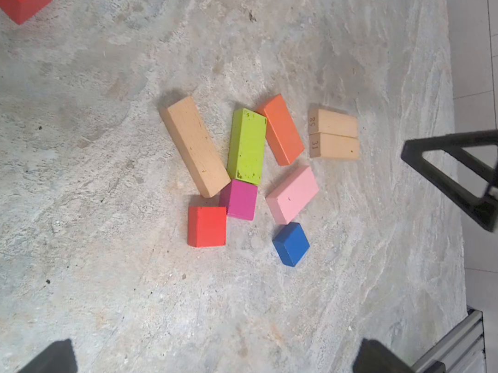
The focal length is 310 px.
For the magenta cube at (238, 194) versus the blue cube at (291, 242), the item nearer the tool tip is the magenta cube.
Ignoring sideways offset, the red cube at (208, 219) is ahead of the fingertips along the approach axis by 0.15 meters.
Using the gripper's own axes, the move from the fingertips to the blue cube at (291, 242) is 0.08 meters to the right, 0.10 meters down and 0.18 meters forward.
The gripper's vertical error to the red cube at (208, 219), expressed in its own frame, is 0.05 meters down.
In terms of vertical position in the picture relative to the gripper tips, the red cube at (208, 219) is further up.
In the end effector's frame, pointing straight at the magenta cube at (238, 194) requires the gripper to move down.
